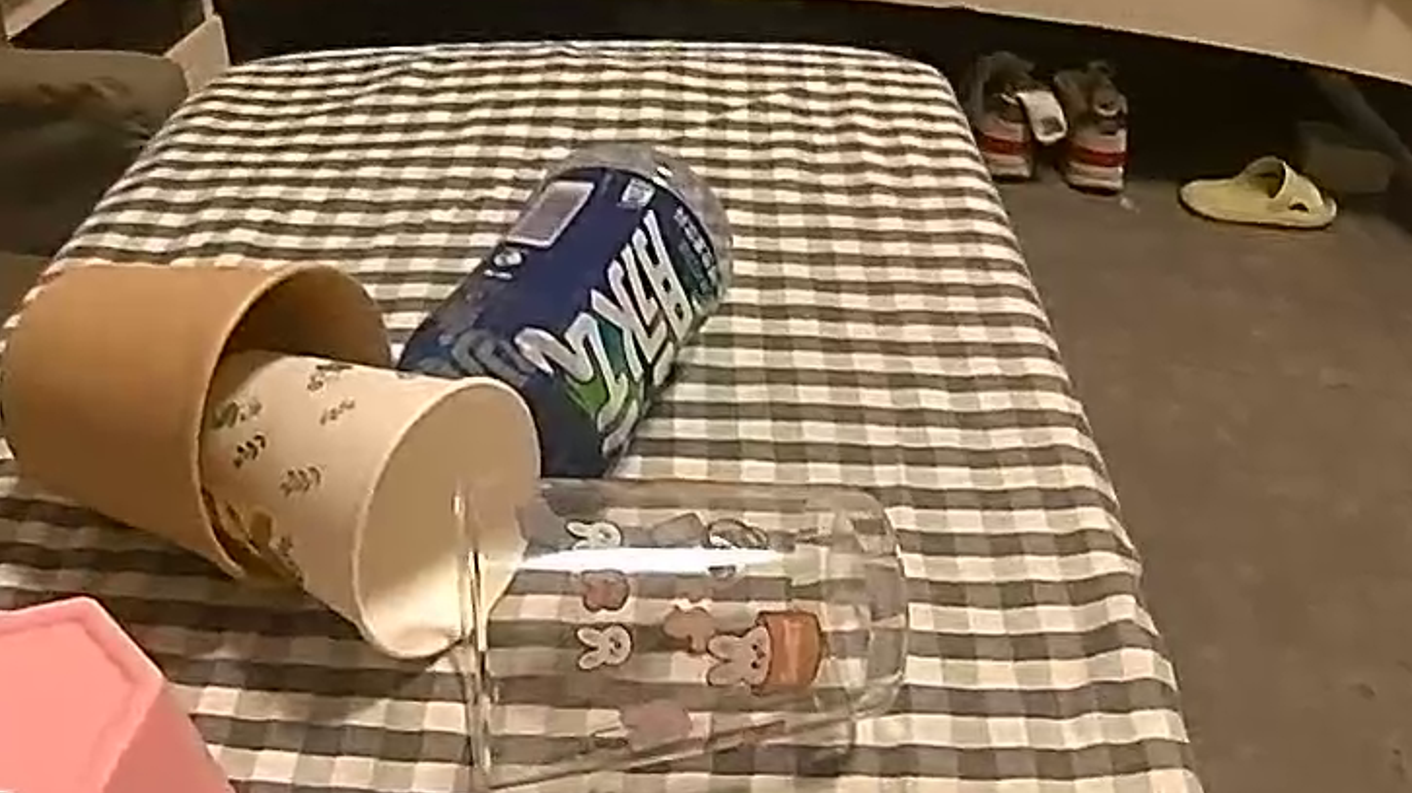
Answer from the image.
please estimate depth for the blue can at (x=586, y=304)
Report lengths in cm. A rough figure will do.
32
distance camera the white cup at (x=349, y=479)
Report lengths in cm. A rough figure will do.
28
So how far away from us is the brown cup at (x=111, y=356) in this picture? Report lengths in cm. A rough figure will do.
30
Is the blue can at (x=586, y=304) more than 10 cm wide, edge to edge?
no
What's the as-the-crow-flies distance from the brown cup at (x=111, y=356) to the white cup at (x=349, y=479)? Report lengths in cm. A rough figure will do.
8
